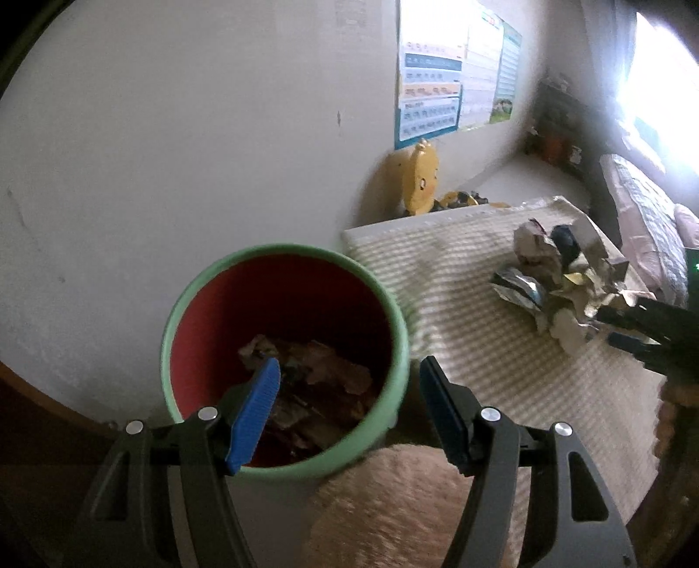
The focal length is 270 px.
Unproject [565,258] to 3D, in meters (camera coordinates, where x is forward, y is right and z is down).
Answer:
(0.269, 0.286, -0.048)

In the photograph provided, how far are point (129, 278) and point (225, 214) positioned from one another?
0.696ft

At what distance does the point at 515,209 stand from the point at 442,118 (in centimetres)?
53.8

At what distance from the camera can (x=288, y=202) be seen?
0.527 m

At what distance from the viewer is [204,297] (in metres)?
0.277

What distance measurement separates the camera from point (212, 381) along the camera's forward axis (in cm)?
29.5

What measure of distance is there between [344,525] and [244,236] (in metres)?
0.499

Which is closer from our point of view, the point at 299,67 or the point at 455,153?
the point at 299,67

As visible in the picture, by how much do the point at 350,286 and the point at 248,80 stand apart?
0.364 m

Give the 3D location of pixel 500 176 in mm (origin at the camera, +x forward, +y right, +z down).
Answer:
(1398, 957, -751)

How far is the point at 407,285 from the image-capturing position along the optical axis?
291mm

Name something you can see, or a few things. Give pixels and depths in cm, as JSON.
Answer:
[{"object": "yellow duck toy", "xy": [422, 179], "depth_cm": 68.9}, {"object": "poster", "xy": [437, 88], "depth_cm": 60.2}, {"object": "striped mat", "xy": [481, 372], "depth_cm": 23.0}, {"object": "bin", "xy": [286, 258], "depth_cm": 29.8}]

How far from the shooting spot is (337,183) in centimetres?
59.2

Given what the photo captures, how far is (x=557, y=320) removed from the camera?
0.761 ft

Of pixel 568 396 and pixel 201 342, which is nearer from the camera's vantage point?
pixel 568 396

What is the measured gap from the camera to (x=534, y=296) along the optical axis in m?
0.240

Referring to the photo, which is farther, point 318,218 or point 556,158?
point 556,158

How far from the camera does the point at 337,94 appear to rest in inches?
16.85
